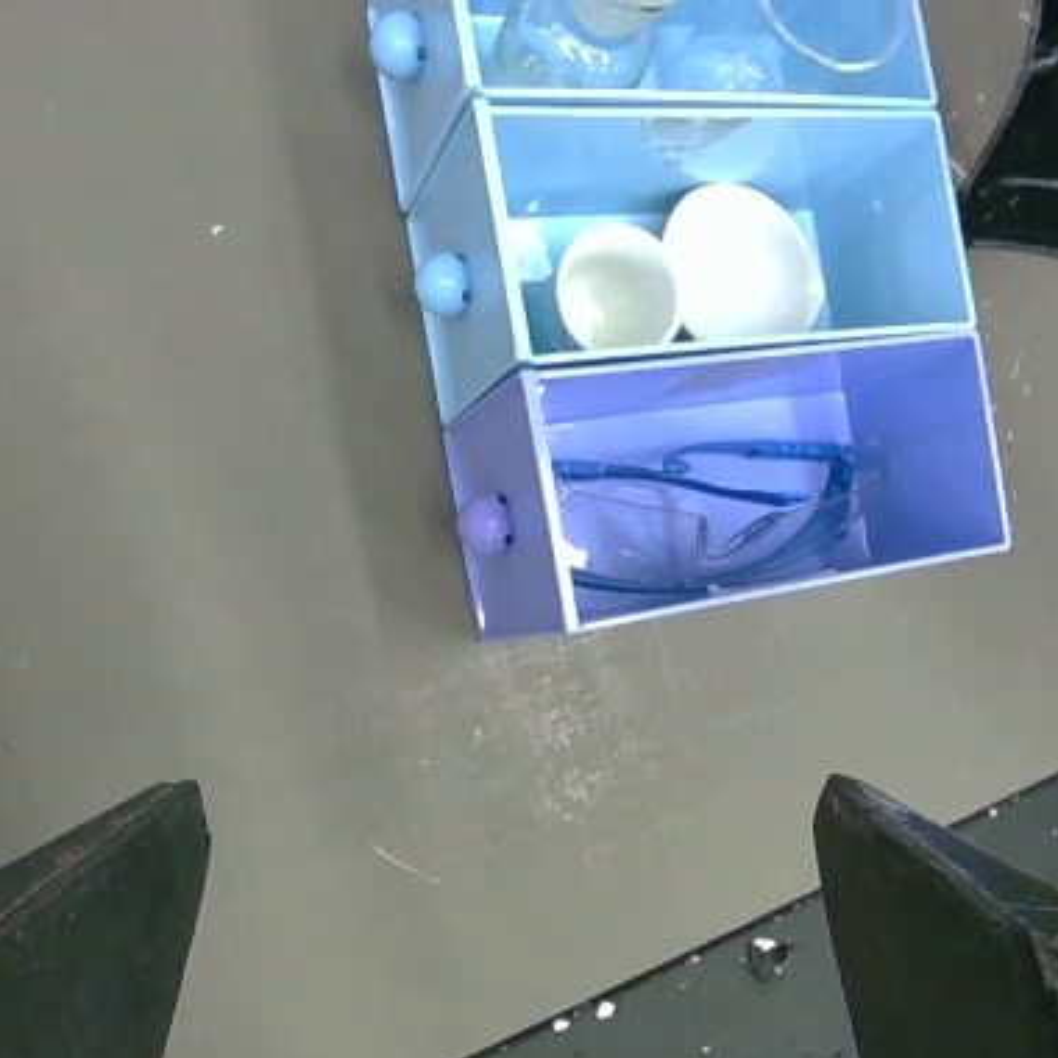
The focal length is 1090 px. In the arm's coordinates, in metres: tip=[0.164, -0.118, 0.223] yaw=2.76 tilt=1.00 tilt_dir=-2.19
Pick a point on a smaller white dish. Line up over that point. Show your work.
Smaller white dish: at (747, 271)
Going straight down, the gripper lands at: (289, 782)
Offset right in the image ≈ 0.156 m
Offset up in the image ≈ 0.180 m
Image right, in the arm's axes = (cos(yaw), sin(yaw)) = (cos(2.76), sin(2.76)) = (-0.928, 0.372)
Image up, in the arm's axes = (-sin(yaw), cos(yaw)) = (-0.372, -0.928)
Move = offset right · image right + offset up · image up = 0.156 · (-0.928, 0.372) + 0.180 · (-0.372, -0.928) = (-0.212, -0.109) m
New position = tip + move = (0.164, -0.118) + (-0.212, -0.109) = (-0.048, -0.227) m
Length of the move = √((-0.212)² + (-0.109)²) = 0.238 m
Already lined up (within 0.02 m)? 0.238 ≥ 0.02, so no
